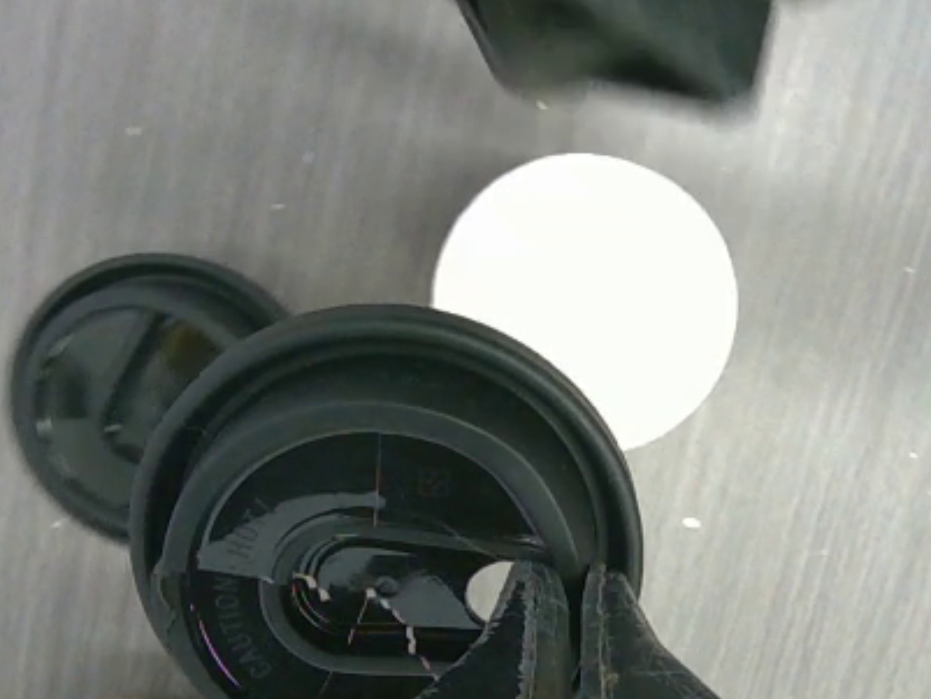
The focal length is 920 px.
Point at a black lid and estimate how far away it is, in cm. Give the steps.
Pixel: (112, 347)
Edges: (39, 480), (198, 260)
Span in the image = sqrt((198 - 39)^2 + (480 - 260)^2) = 271 px
Physical span ≈ 7.7 cm
Distance = focal length * physical span / span in the image = 920 * 7.7 / 271 = 26.1 cm
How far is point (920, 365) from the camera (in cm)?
37.4
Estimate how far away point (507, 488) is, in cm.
14.2
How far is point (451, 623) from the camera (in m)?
0.153
